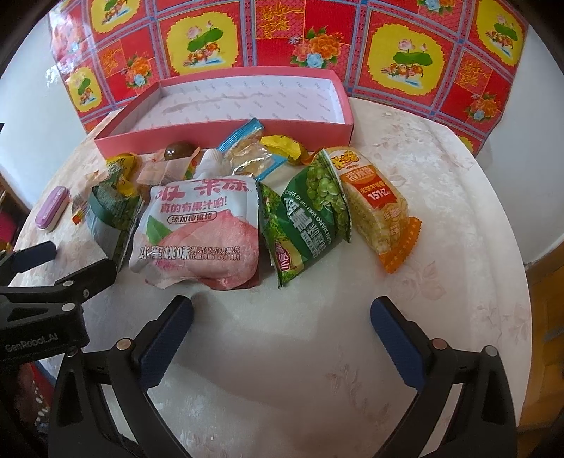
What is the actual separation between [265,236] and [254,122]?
10.0cm

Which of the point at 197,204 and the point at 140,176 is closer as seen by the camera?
the point at 197,204

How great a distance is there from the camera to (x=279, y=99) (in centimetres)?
23.3

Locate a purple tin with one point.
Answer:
[51,208]

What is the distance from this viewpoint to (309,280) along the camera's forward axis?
0.118 m

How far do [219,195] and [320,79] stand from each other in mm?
261

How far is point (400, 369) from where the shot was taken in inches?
2.66

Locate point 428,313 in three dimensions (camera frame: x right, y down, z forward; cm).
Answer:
(9.0, 4.8, 10.5)

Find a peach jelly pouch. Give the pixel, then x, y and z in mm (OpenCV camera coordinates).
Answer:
(200, 229), at (-40, -3, 100)

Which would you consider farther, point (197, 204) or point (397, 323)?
point (197, 204)

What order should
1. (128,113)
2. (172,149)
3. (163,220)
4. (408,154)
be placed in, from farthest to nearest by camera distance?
(128,113)
(408,154)
(172,149)
(163,220)

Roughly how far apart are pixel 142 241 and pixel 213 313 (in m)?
0.053

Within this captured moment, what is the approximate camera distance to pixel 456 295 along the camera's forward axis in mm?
109

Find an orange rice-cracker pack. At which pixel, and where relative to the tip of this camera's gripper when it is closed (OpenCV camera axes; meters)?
(381,208), offset (0.058, -0.053, -0.009)

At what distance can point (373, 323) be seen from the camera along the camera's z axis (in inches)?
4.00

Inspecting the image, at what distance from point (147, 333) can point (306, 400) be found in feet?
0.264

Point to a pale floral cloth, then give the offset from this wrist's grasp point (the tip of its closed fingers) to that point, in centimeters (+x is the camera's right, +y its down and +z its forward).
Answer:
[440, 148], offset (18.9, -14.2, 6.4)

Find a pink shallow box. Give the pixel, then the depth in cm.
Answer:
(225, 132), 16.3 cm

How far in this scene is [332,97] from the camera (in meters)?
0.237

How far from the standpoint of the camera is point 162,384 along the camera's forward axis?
84 mm

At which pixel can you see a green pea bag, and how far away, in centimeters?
(306, 215), 10.8 centimeters

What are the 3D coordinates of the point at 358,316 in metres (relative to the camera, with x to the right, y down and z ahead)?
(0.041, 0.044, 0.107)

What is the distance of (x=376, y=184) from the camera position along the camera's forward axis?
0.130 m
